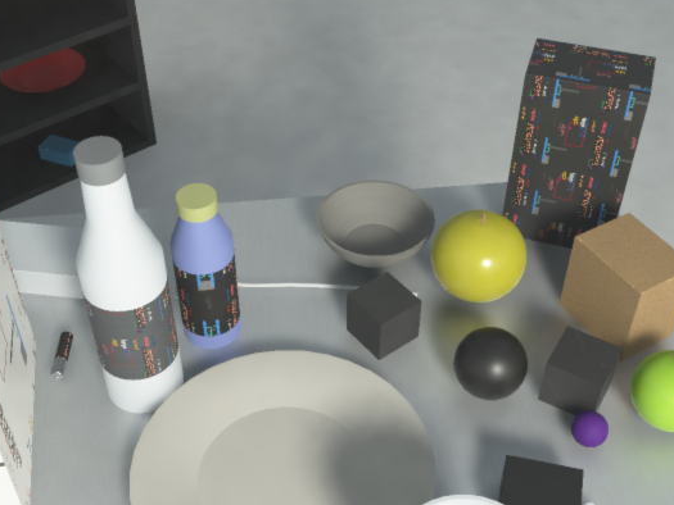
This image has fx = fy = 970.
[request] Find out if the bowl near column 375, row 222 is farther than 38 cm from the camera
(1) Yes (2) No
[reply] 1
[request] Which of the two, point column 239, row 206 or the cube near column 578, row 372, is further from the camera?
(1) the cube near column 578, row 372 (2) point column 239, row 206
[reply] 2
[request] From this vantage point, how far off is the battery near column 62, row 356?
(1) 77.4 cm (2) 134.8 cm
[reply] 1
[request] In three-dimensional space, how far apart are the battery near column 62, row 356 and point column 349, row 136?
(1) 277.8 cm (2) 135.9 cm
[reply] 2
